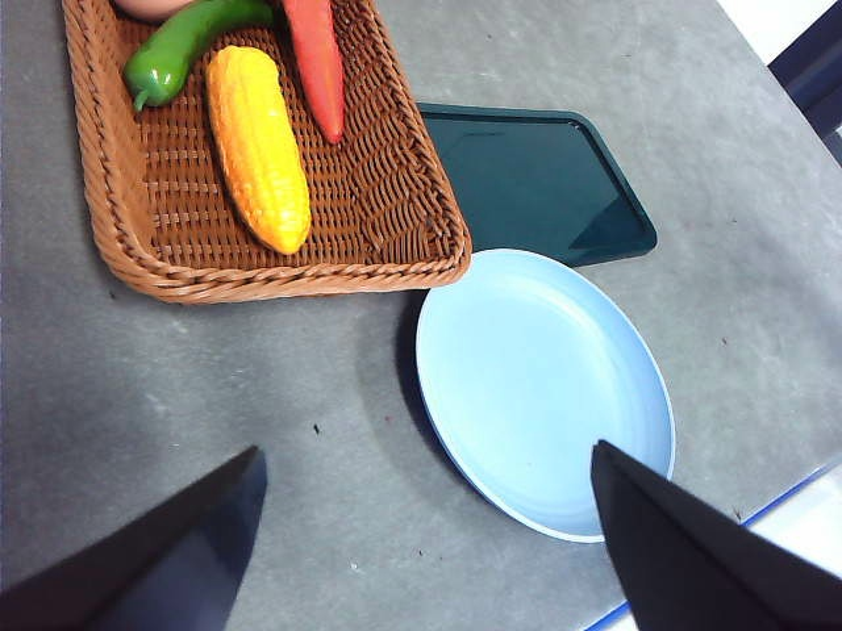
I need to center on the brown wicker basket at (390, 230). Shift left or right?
The brown wicker basket at (390, 230) lies to the gripper's left.

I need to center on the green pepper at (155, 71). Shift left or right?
The green pepper at (155, 71) lies to the gripper's left.

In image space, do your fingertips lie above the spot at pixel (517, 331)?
No.

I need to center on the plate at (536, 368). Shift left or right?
The plate at (536, 368) lies to the gripper's right.

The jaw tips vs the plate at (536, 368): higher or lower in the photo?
In the photo, the jaw tips appear lower than the plate at (536, 368).

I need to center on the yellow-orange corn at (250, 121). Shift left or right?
The yellow-orange corn at (250, 121) lies to the gripper's left.

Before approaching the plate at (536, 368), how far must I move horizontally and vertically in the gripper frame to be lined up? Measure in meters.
The sideways and vertical offset from the gripper's axis to the plate at (536, 368) is 0.073 meters to the right and 0.110 meters down.

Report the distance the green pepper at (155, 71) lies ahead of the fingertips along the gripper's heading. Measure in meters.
The approach depth from the fingertips to the green pepper at (155, 71) is about 0.263 meters.

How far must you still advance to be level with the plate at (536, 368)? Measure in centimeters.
Ignoring sideways offset, the plate at (536, 368) is ahead of the fingertips along the gripper's pointing direction by 27.5 centimeters.

